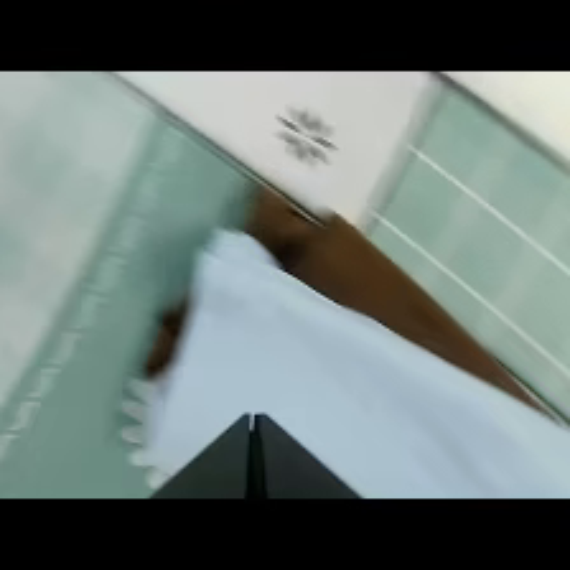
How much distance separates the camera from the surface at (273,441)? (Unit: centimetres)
16.8
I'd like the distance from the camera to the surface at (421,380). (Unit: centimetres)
39.4
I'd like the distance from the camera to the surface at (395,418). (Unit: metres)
0.399
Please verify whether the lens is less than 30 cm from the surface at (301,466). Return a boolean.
True
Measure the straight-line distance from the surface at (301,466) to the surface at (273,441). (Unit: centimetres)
2.0
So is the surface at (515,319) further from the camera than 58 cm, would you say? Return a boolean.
False
